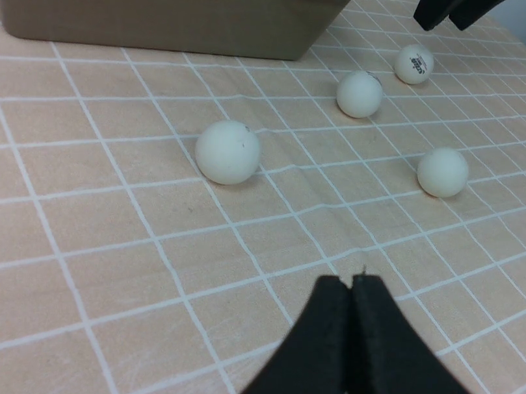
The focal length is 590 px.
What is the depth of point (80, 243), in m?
0.284
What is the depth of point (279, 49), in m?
0.492
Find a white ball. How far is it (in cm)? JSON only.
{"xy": [227, 147], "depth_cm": 33.8}
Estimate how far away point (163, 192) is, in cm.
33.2
